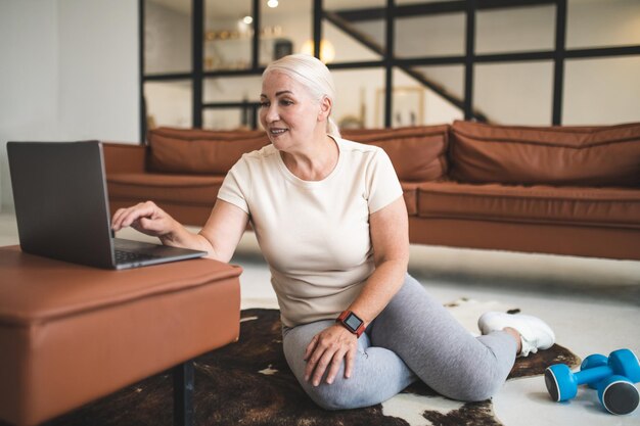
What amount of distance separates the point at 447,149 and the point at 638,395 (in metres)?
2.19

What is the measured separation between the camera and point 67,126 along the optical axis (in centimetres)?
593

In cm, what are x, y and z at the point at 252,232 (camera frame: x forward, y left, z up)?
(416, 50, -14)

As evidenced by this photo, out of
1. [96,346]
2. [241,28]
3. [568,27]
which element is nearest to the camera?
[96,346]

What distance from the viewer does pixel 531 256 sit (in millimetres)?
3811

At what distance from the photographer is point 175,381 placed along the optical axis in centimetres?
108

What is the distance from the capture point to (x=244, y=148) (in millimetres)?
3840

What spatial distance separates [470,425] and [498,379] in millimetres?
171

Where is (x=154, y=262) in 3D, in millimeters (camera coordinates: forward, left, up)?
(1034, 299, -89)

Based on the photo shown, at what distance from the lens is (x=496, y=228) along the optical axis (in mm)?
2697

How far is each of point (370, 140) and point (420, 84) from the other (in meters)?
2.23

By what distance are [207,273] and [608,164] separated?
8.32ft

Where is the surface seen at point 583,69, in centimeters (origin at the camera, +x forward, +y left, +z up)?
(479, -221, 120)

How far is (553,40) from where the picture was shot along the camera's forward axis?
193 inches

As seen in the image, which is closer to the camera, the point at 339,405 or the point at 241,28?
the point at 339,405

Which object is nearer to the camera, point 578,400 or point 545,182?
point 578,400

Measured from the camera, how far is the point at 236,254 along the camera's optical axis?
3.61m

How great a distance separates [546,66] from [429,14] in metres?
1.17

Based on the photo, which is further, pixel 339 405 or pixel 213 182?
pixel 213 182

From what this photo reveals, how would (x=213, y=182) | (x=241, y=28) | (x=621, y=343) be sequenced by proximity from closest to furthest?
(x=621, y=343), (x=213, y=182), (x=241, y=28)

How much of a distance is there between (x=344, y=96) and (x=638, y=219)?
368cm

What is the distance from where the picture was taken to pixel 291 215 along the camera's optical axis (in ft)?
4.53

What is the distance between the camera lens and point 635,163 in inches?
113
